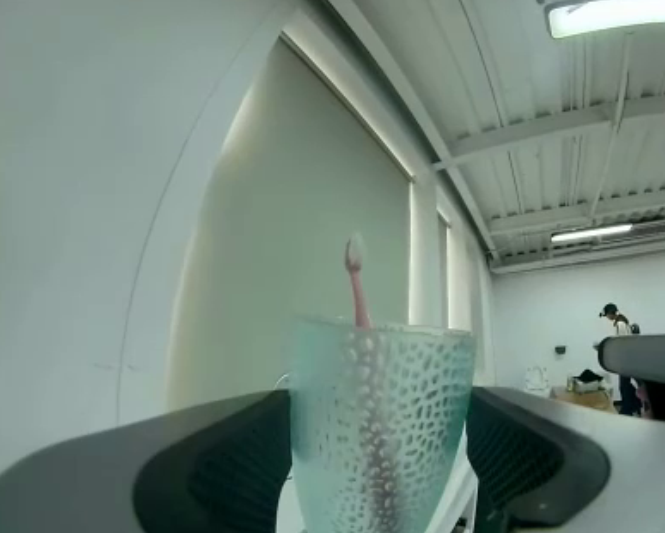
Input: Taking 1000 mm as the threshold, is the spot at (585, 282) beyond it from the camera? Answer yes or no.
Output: yes
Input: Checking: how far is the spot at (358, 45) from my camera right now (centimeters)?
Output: 134.5 cm
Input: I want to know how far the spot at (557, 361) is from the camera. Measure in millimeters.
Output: 3096 mm
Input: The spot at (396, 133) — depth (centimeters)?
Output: 169.8 cm
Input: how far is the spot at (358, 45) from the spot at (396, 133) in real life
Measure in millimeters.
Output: 648 mm
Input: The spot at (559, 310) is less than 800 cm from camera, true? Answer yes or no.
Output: yes
